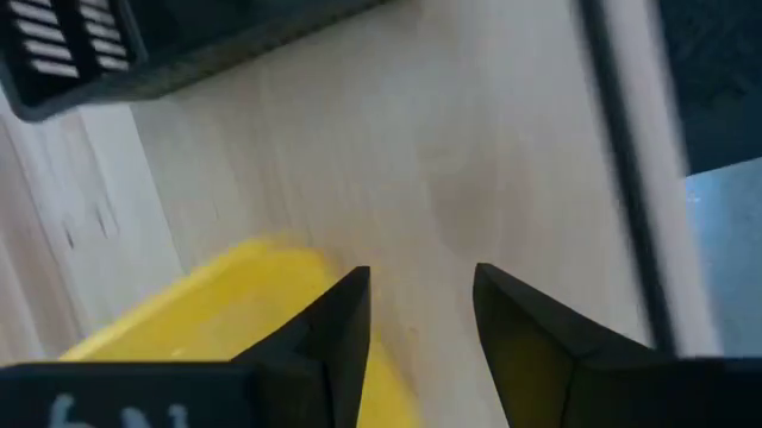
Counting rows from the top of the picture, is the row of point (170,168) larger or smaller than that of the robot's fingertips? smaller
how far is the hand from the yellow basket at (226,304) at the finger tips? 11.8 cm
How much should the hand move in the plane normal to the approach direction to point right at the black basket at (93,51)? left: 12.9 cm, then up: 6.4 cm
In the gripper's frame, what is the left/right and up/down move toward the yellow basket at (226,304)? left: 8.7 cm, then down: 4.9 cm
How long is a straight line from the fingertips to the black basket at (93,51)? 16.0 cm
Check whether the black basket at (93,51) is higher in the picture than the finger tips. yes
